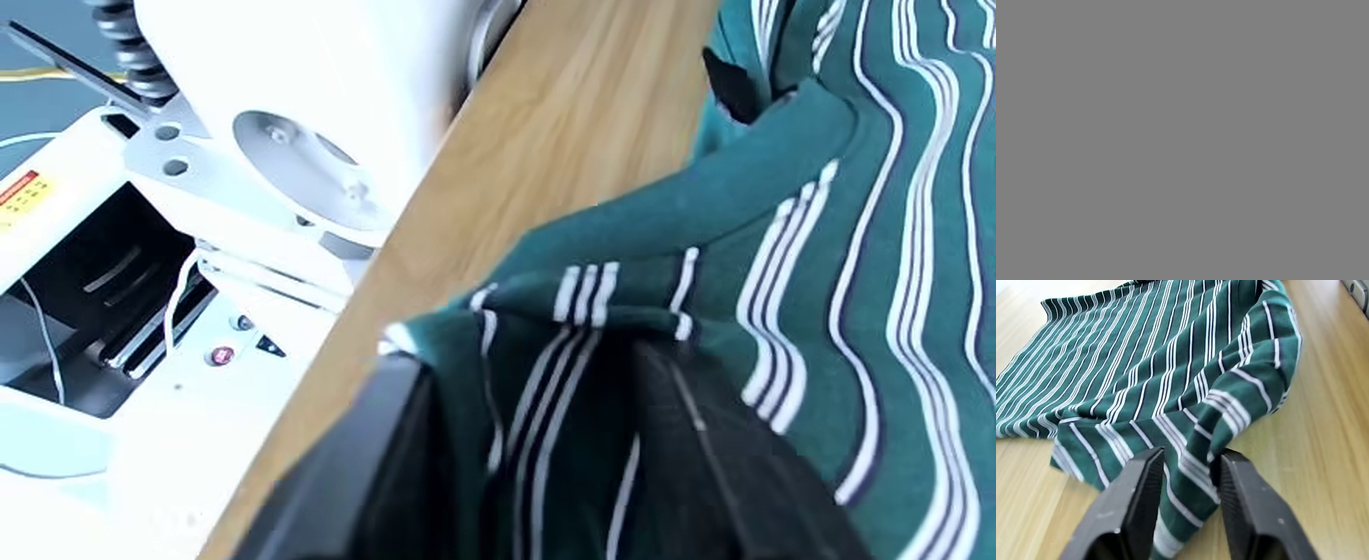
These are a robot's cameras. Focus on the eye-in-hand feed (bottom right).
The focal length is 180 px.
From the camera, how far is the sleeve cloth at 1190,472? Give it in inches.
3.6
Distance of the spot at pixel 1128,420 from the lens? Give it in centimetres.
13.5
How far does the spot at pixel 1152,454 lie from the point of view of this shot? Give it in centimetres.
8.0
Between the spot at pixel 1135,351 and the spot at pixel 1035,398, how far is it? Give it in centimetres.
14.1
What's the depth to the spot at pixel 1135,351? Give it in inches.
8.3
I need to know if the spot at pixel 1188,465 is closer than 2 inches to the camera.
No.
